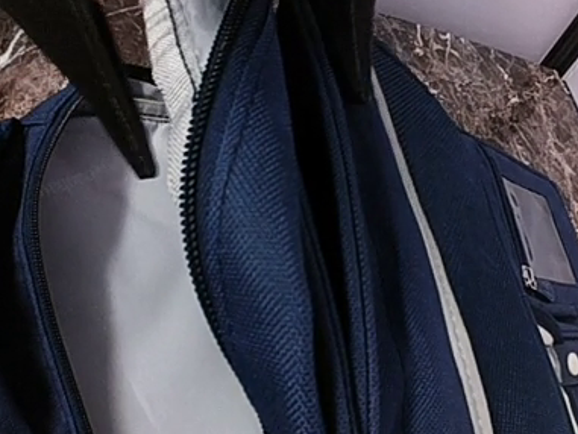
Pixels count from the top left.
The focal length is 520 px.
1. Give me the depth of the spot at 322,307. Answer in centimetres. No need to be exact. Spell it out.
Nine centimetres
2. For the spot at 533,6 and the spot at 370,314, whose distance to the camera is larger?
The spot at 533,6
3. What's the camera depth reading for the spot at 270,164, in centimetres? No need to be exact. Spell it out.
Nine centimetres
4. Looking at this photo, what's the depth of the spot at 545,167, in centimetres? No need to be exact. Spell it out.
Fifty-two centimetres
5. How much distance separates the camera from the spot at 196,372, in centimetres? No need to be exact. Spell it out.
Twenty-three centimetres
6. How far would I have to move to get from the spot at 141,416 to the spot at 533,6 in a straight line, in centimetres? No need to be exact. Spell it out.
Sixty-nine centimetres
